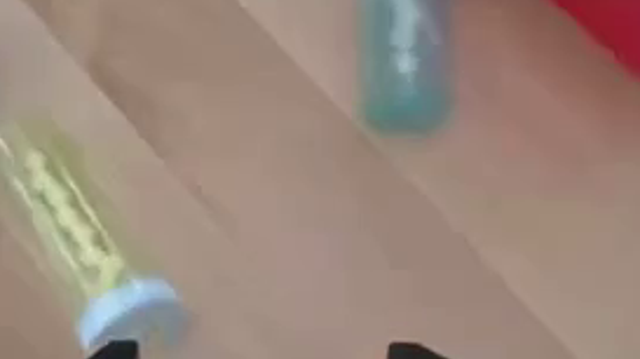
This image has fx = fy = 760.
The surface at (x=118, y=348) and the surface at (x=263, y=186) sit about 12 centimeters from each other.
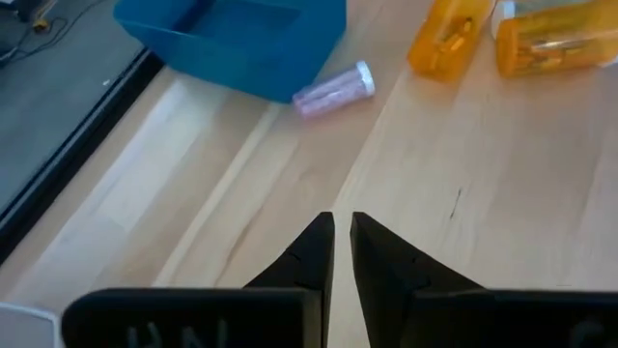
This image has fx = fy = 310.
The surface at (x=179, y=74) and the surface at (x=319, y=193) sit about 21 centimeters from each other.
